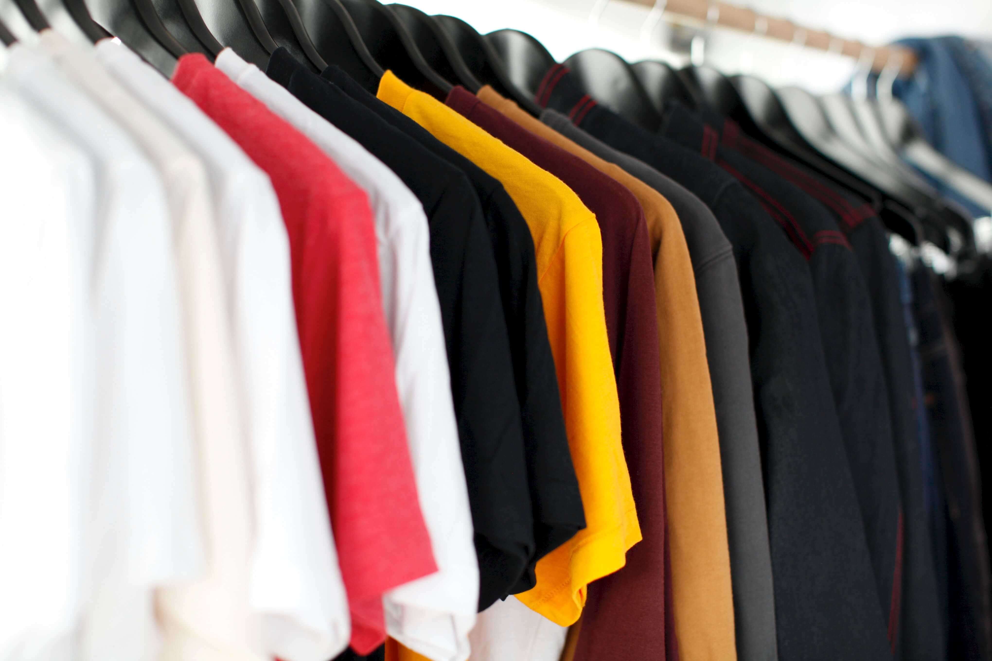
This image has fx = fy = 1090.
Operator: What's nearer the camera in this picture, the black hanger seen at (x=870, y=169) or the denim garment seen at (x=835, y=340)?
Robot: The denim garment
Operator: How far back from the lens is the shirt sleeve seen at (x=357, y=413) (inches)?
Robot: 23.3 in
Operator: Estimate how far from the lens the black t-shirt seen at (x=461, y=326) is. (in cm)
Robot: 66.7 cm
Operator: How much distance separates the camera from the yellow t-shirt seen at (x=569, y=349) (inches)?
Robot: 28.0 in
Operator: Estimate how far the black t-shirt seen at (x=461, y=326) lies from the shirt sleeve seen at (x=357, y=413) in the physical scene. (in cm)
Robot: 10.4 cm
